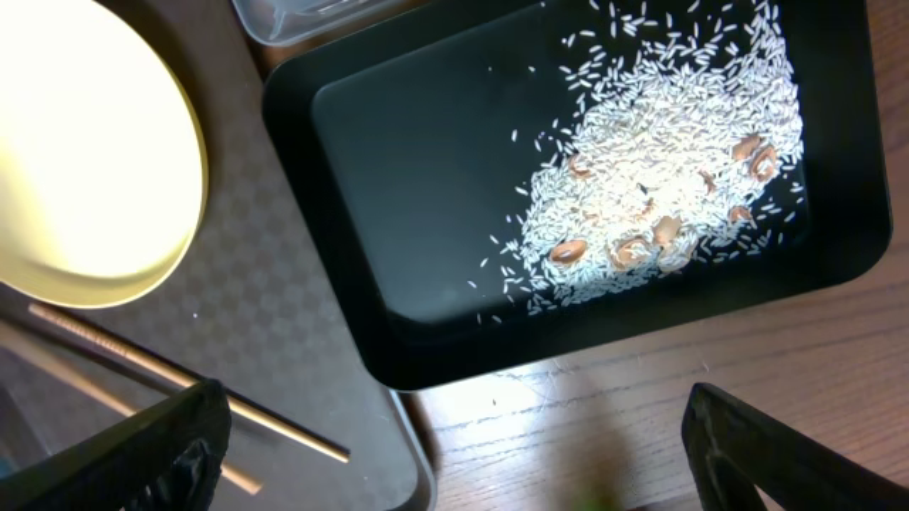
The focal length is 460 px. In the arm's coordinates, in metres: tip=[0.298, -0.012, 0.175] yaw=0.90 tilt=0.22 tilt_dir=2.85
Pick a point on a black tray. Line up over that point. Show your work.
Black tray: at (399, 104)
Spot straight below the gripper: (478, 243)
Gap right in the picture ≈ -0.045 m
Gap up in the picture ≈ 0.079 m
Picture right, in the arm's axes = (cos(yaw), sin(yaw)) = (cos(0.90), sin(0.90)) = (0.622, 0.783)
Picture up, in the arm's axes = (-sin(yaw), cos(yaw)) = (-0.783, 0.622)
Move = gap right × picture right + gap up × picture up = -0.045 × (0.622, 0.783) + 0.079 × (-0.783, 0.622) = (-0.090, 0.014) m
Goal = tip + move = (0.298, -0.012) + (-0.090, 0.014) = (0.208, 0.002) m
Length of the move = √((-0.090)² + 0.014²) = 0.091 m
Already lined up (within 0.02 m)? 0.091 ≥ 0.02, so no
